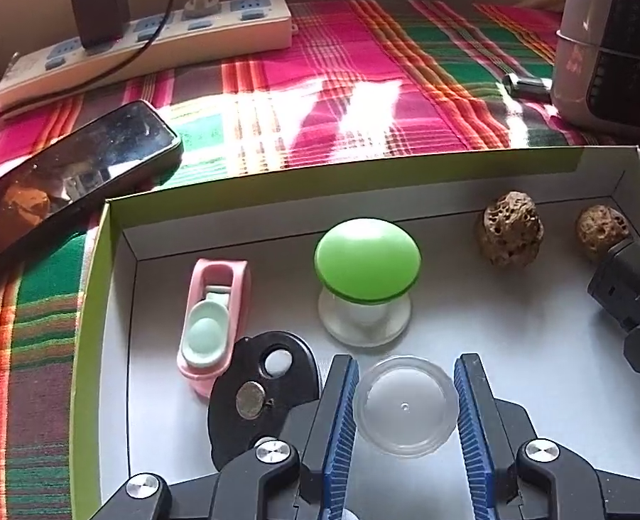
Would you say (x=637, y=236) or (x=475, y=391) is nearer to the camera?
(x=475, y=391)

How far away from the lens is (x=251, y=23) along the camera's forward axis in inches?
11.37

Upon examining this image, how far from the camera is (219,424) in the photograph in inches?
4.56

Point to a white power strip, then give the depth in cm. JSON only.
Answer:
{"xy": [212, 39], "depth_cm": 29.0}

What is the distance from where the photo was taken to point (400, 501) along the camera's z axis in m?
0.116

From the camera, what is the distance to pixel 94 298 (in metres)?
0.130

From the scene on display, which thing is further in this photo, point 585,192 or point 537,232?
point 585,192

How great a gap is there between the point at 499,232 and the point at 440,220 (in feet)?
0.113

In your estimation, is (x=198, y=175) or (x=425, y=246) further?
(x=198, y=175)

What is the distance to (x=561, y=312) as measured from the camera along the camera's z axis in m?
0.153

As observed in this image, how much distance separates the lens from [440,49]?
1.029 feet

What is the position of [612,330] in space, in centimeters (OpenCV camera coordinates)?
(11.6, 3.0, 14.6)

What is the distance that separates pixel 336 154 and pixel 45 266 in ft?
0.510

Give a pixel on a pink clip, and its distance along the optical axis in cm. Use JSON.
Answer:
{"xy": [214, 321], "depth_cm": 13.2}

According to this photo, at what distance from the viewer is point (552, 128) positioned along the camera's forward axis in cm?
23.8

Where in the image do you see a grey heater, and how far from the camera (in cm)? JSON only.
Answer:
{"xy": [639, 57], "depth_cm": 18.3}

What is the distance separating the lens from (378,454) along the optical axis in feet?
0.412

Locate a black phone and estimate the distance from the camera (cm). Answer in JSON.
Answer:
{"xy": [49, 191], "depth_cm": 19.8}

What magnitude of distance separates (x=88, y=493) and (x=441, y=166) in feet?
0.540

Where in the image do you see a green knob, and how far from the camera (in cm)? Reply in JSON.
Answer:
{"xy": [369, 258], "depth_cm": 13.5}

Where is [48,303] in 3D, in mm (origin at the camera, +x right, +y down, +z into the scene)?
(-122, 19, 167)

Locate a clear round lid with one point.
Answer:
(404, 405)

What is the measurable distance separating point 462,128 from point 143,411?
215 mm
